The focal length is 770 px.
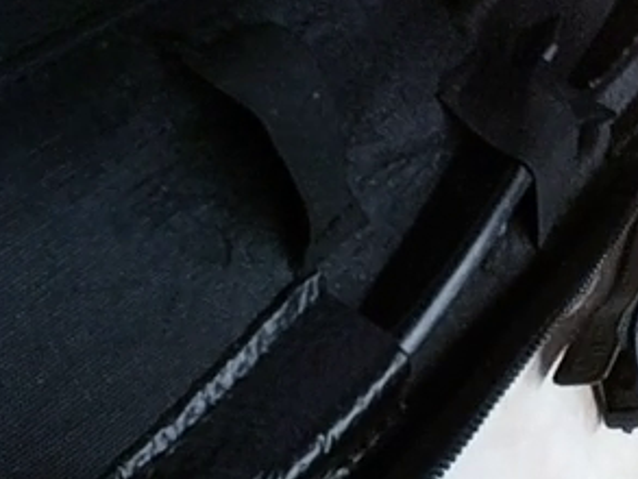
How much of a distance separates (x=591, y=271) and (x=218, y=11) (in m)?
0.091

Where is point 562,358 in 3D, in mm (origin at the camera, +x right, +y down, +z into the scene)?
(54, 26, 163)

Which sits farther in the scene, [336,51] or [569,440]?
[569,440]

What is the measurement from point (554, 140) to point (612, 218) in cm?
2.9

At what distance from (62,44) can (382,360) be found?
0.067m

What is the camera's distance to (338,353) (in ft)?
0.380

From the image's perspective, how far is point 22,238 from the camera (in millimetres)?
98

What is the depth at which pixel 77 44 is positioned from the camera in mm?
107

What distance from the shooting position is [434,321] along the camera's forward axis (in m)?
0.128

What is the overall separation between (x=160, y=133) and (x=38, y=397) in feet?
0.140

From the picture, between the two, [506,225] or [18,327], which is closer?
[18,327]

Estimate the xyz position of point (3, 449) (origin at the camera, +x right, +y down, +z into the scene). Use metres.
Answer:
(-0.040, 0.028, 0.091)

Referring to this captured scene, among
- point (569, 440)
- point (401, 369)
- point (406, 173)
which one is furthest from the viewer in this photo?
point (569, 440)

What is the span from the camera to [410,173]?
0.455 feet

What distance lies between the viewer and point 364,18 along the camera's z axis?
5.54 inches

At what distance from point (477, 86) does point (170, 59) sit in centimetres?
6.6

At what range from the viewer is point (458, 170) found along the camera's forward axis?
14.3 centimetres

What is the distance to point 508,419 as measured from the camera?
151 mm

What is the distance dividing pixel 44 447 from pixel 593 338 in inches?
4.59

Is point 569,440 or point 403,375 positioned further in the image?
point 569,440

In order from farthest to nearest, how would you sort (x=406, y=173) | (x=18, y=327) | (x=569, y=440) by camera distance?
1. (x=569, y=440)
2. (x=406, y=173)
3. (x=18, y=327)

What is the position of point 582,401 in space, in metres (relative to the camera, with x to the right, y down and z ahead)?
(0.060, 0.037, 0.165)

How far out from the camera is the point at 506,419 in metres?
0.151
